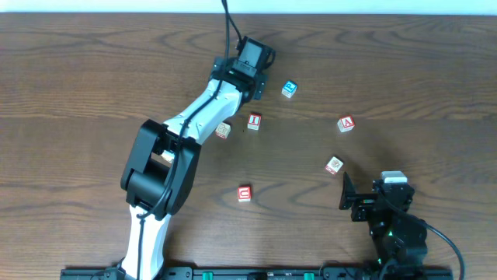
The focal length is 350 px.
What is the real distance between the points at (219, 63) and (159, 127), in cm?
37.1
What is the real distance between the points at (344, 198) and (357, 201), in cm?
2.7
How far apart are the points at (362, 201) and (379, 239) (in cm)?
7.6
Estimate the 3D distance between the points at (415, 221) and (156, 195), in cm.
42.6
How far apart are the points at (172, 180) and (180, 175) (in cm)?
1.5
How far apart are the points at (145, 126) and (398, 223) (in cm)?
43.9
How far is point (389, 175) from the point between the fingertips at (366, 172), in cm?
4.9
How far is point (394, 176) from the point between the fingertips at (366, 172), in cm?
5.6
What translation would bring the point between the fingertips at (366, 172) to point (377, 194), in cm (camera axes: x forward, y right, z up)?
-7.6, -0.4, -3.8
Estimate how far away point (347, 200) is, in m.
0.71
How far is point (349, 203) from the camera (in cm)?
72.4
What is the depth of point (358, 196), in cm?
70.3
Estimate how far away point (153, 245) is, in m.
0.61
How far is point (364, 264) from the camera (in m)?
0.73
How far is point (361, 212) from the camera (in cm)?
71.4
